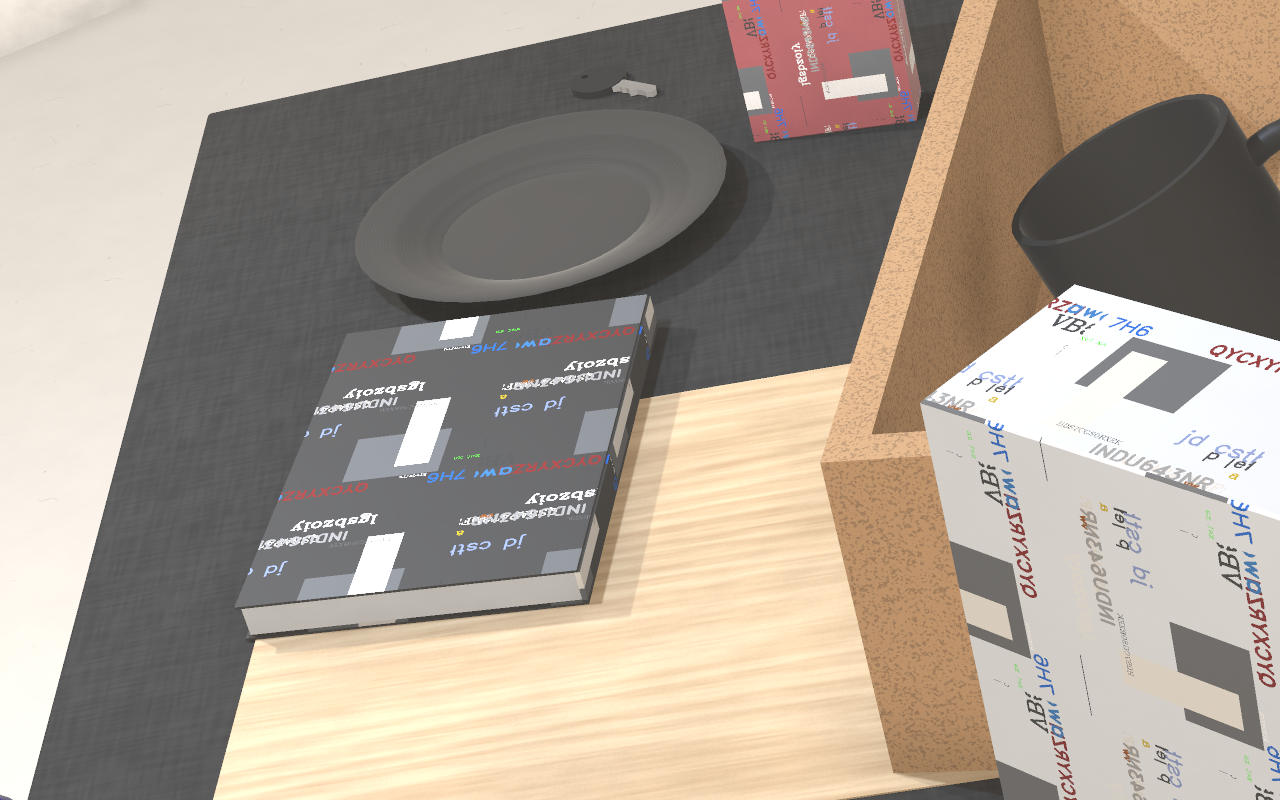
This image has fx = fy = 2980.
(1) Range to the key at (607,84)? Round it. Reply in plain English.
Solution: Looks like 1.4 m.
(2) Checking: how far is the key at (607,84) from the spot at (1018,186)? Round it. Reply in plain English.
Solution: Close to 0.3 m.
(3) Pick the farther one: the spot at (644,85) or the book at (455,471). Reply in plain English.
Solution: Looks like the spot at (644,85).
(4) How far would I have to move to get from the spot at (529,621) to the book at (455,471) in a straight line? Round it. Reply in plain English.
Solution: Roughly 0.1 m in a straight line.
